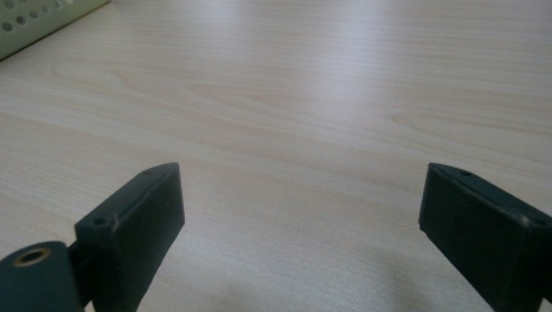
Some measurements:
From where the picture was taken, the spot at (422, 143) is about 15.5 centimetres away.
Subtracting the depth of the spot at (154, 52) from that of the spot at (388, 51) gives -4.0 centimetres.
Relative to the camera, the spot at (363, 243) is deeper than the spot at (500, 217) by 5.9 centimetres.
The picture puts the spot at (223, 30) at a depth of 27.6 centimetres.
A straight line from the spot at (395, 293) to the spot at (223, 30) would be 26.2 centimetres long.
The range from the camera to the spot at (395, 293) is 10.7 centimetres.
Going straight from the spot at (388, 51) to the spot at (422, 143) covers 10.0 centimetres.
